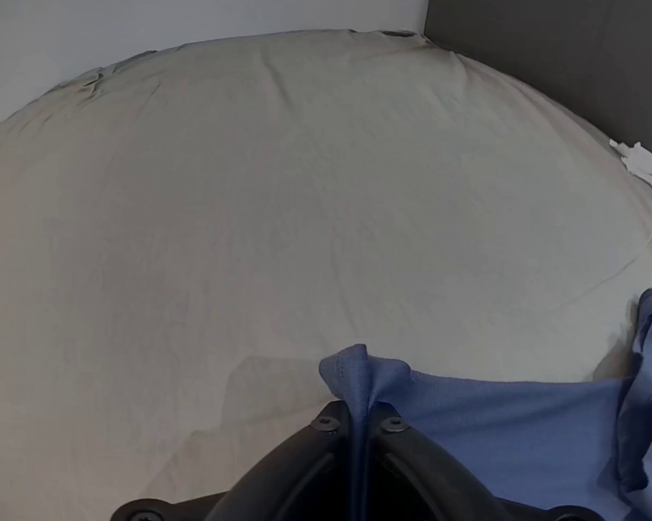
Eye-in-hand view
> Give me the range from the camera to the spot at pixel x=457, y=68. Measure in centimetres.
61.7 cm.
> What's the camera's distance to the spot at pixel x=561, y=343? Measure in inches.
6.1 in.
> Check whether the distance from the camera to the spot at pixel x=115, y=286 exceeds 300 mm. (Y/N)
N.
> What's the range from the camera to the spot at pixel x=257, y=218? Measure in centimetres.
21.7 cm.
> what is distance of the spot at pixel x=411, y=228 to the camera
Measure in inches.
8.5 in.
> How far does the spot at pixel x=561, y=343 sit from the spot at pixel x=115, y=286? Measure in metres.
0.309 m.
